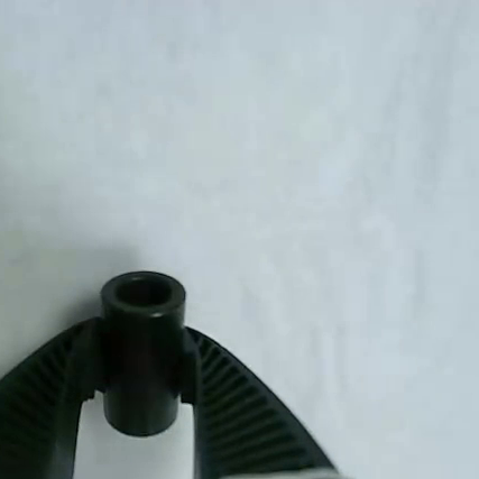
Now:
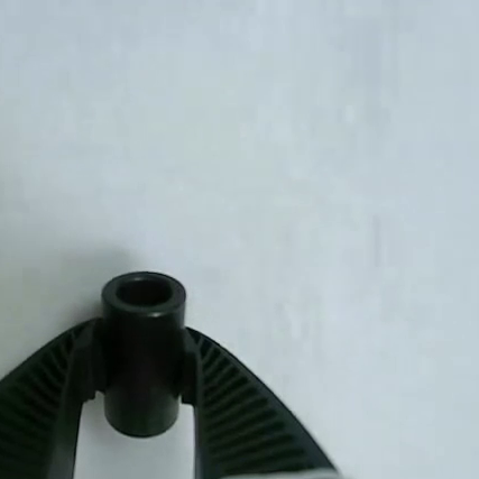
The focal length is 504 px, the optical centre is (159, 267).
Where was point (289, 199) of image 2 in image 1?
[346, 237]
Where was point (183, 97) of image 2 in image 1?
[255, 121]
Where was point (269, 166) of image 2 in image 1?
[331, 202]
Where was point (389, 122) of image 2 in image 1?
[454, 174]
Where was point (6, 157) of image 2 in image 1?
[68, 159]
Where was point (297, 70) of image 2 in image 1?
[372, 110]
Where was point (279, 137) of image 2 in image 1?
[345, 175]
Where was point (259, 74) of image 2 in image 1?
[334, 109]
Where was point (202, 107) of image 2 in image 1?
[272, 134]
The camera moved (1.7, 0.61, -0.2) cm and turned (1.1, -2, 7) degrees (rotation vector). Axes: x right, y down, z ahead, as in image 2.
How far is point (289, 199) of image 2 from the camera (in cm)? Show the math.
Match in image 1: (346, 237)
Lens distortion: small
With the camera's turn undone = (346, 237) rotated by (-1.1, 2, -7) degrees = (361, 222)
Parallax in x = 361 - 289 = 72 px
Pixels from centre = 361 - 159 = 202 px
Depth = (focal length * move right - pixels from centre * move ahead) / parallax = (504 * 1.7 - 202 * (-0.2)) / 72 = (856.8 - (-40.4)) / 72 = 897.2 / 72 = 12.5 cm
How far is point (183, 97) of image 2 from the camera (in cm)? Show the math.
Match in image 1: (255, 121)
Lens distortion: small
With the camera's turn undone = (255, 121) rotated by (-1.1, 2, -7) degrees = (255, 119)
Parallax in x = 255 - 183 = 72 px
Pixels from centre = 255 - 159 = 96 px
Depth = (focal length * move right - pixels from centre * move ahead) / parallax = (504 * 1.7 - 96 * (-0.2)) / 72 = (856.8 - (-19.2)) / 72 = 876 / 72 = 12.2 cm
